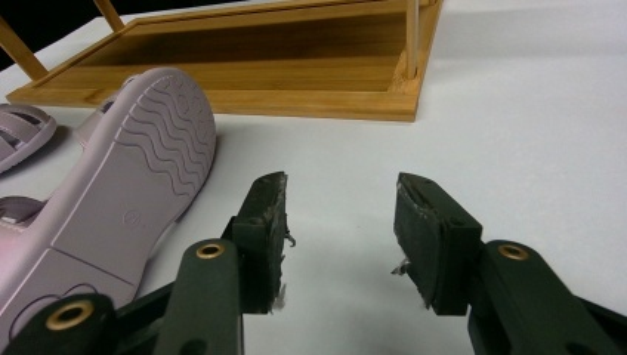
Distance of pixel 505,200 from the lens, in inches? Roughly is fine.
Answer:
6 inches or so.
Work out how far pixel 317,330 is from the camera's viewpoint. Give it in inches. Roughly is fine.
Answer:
It's about 5 inches away.
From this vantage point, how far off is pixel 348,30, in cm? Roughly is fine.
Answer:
Depth: 31 centimetres.
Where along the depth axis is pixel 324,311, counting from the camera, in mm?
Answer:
Around 131 millimetres.
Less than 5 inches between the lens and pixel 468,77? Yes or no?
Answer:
no
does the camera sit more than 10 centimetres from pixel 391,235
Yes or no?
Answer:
yes
